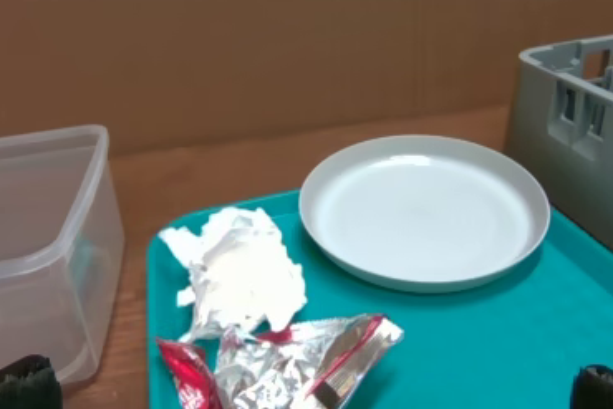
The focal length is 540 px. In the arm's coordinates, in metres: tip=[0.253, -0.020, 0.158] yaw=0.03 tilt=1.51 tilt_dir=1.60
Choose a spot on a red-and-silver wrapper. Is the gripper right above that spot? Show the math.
Red-and-silver wrapper: at (290, 375)
Going straight down, the gripper lands: below the image
Offset right in the image ≈ -0.023 m
Offset up in the image ≈ 0.128 m
Image right, in the arm's axes = (cos(yaw), sin(yaw)) = (cos(0.03), sin(0.03)) = (1.000, 0.030)
Image up, in the arm's axes = (-sin(yaw), cos(yaw)) = (-0.030, 1.000)
Move = offset right × image right + offset up × image up = -0.023 × (1.000, 0.030) + 0.128 × (-0.030, 1.000) = (-0.027, 0.127) m
Target = tip + move = (0.253, -0.020) + (-0.027, 0.127) = (0.226, 0.107) m
Length of the move = √((-0.027)² + 0.127²) = 0.130 m
Lined up (within 0.02 m)? 0.130 ≥ 0.02, so no
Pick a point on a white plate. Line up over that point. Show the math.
White plate: at (423, 209)
Going straight down, the gripper lands: below the image
Offset right in the image ≈ 0.076 m
Offset up in the image ≈ 0.319 m
Image right, in the arm's axes = (cos(yaw), sin(yaw)) = (cos(0.03), sin(0.03)) = (1.000, 0.030)
Image up, in the arm's axes = (-sin(yaw), cos(yaw)) = (-0.030, 1.000)
Move = offset right × image right + offset up × image up = 0.076 × (1.000, 0.030) + 0.319 × (-0.030, 1.000) = (0.066, 0.321) m
Target = tip + move = (0.253, -0.020) + (0.066, 0.321) = (0.319, 0.301) m
Length of the move = √(0.066² + 0.321²) = 0.328 m
Lined up to begin with (within 0.02 m)? 0.328 ≥ 0.02, so no
